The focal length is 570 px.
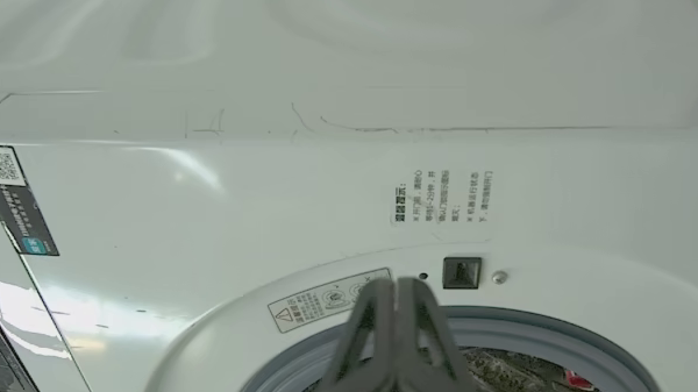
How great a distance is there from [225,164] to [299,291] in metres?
0.102

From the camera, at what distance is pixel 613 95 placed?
290mm

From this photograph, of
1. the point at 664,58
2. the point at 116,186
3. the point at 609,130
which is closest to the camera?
the point at 609,130

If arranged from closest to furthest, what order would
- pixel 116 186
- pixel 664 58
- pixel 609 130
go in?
1. pixel 609 130
2. pixel 116 186
3. pixel 664 58

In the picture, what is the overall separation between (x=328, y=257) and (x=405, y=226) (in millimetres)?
46

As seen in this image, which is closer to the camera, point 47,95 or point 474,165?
point 474,165

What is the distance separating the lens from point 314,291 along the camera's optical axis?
1.138ft

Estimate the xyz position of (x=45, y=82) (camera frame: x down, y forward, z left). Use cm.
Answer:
(-6.2, 33.6, 16.8)

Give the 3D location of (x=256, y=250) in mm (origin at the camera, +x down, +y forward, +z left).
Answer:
(29, 308, 49)

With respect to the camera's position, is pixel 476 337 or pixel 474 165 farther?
pixel 476 337

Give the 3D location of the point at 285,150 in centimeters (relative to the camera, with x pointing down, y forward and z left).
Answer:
(-2.1, 27.5, 2.9)

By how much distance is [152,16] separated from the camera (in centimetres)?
44.1

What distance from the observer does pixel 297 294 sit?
0.349m

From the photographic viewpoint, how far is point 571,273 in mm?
328

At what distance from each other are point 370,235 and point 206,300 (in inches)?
4.18

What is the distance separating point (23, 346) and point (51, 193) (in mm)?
134

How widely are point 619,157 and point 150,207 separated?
23.1cm

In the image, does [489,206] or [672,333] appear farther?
[672,333]

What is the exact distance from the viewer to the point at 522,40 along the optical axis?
0.368 meters

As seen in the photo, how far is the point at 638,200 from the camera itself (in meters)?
0.276

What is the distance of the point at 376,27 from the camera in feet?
1.333

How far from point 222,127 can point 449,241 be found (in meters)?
0.125

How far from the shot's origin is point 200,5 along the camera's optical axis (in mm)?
469
